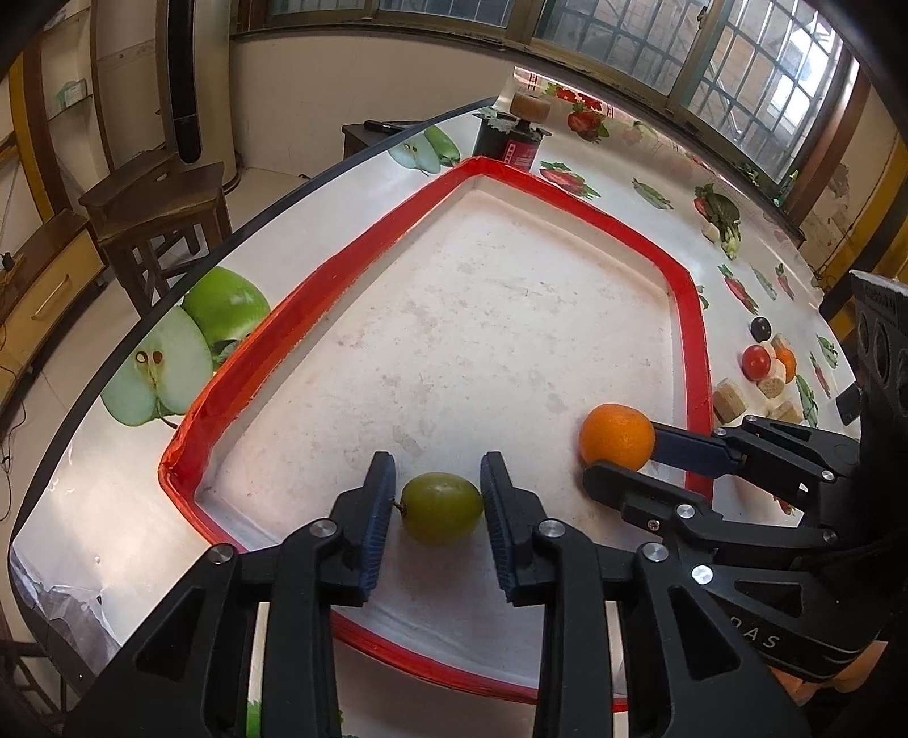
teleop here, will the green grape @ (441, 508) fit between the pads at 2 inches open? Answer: yep
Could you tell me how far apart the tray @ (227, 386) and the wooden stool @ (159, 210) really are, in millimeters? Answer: 903 millimeters
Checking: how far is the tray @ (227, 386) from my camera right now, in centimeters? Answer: 11.0 centimeters
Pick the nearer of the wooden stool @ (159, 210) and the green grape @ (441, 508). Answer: the green grape
